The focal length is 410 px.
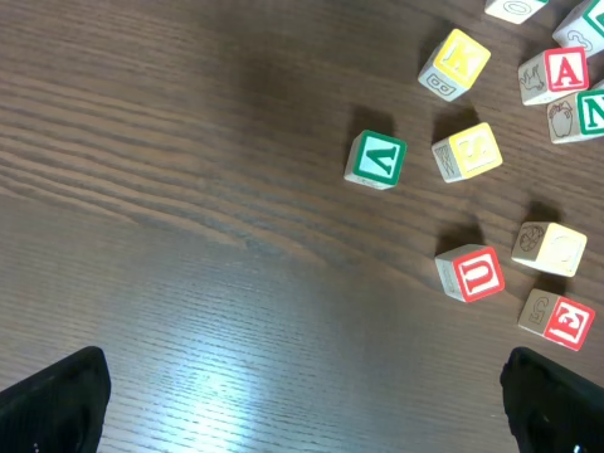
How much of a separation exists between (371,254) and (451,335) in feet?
0.276

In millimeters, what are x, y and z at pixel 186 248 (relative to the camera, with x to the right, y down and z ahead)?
(-80, 15, 283)

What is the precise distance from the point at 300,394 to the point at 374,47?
9.98 inches

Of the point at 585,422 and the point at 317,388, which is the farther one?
the point at 317,388

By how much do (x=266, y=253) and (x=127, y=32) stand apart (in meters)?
0.180

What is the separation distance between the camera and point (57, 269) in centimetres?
27.7

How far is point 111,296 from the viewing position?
28.0 cm

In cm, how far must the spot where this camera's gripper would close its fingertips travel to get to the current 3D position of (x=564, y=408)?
5.3

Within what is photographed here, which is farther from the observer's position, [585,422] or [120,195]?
[120,195]

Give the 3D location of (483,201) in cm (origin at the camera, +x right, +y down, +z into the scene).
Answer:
(13.3, -1.8, 29.9)

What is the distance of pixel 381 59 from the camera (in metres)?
0.292

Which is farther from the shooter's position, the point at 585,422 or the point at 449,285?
the point at 449,285

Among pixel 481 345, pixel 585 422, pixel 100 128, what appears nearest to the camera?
pixel 585 422

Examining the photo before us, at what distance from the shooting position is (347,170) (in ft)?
0.912

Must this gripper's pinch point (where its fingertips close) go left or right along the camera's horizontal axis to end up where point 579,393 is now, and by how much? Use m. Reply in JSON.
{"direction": "right", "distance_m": 0.049}

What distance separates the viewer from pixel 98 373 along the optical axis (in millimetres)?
94

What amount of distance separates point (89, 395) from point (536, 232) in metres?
0.286

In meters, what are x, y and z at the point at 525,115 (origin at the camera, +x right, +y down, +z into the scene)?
(0.165, -0.082, 0.301)

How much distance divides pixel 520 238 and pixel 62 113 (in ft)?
1.095

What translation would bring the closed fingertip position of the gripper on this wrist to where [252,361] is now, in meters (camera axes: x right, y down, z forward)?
(-0.034, 0.061, 0.192)

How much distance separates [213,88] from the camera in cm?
28.3

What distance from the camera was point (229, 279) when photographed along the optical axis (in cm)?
28.6

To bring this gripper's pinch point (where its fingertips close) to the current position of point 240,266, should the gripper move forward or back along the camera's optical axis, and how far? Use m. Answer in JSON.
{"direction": "forward", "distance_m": 0.191}

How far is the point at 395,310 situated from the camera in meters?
0.295

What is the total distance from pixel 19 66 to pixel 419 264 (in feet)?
1.012

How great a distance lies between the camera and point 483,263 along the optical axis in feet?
0.879

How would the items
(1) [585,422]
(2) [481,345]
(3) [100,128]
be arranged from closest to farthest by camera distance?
(1) [585,422]
(3) [100,128]
(2) [481,345]
